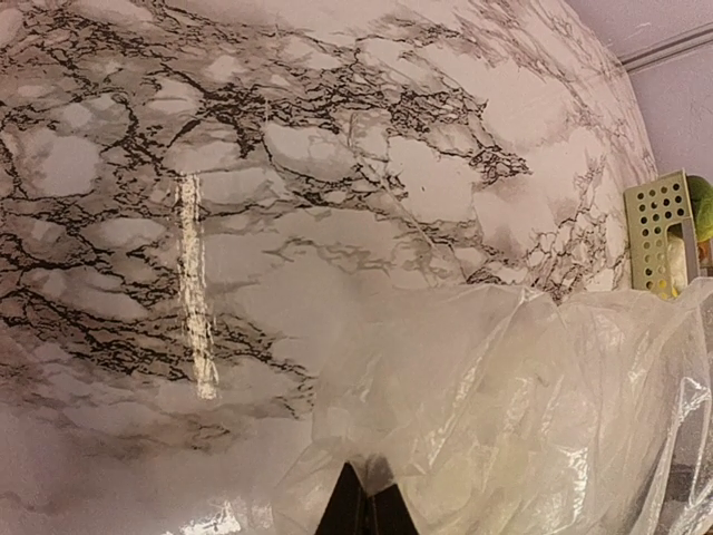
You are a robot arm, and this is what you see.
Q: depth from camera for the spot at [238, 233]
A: approx. 12.2 cm
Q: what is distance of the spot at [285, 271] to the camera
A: approx. 13.0 cm
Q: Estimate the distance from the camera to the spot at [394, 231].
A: approx. 16.0 cm
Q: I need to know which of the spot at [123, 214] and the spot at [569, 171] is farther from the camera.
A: the spot at [569, 171]
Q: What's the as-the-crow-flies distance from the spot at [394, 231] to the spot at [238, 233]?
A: approx. 6.7 cm
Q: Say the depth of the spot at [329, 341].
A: approx. 13.7 cm
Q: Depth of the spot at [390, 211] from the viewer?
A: approx. 16.0 cm
